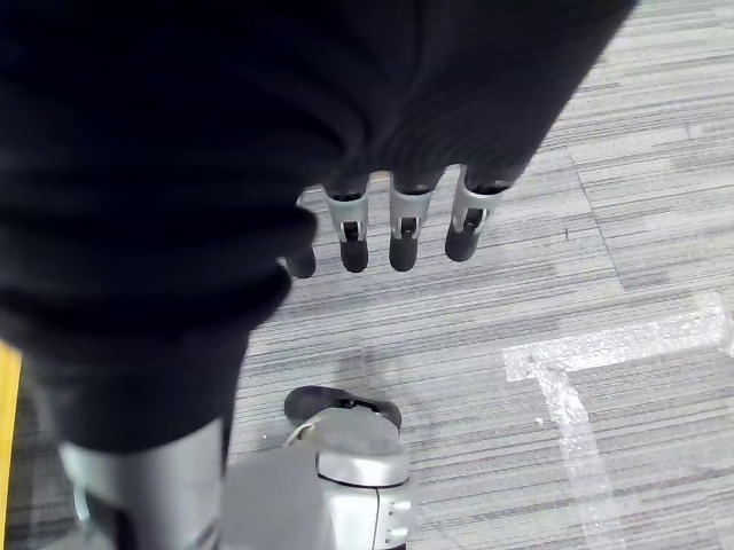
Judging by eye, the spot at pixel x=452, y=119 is 67 mm from the camera.
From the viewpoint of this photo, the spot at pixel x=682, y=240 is 560 mm away.
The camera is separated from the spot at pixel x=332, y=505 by 226 mm.
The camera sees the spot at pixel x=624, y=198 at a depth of 582 mm.
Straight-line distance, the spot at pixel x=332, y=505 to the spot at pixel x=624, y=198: 642 mm.
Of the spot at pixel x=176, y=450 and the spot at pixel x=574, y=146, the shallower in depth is the spot at pixel x=176, y=450.
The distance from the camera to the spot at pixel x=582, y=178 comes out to 597 mm.
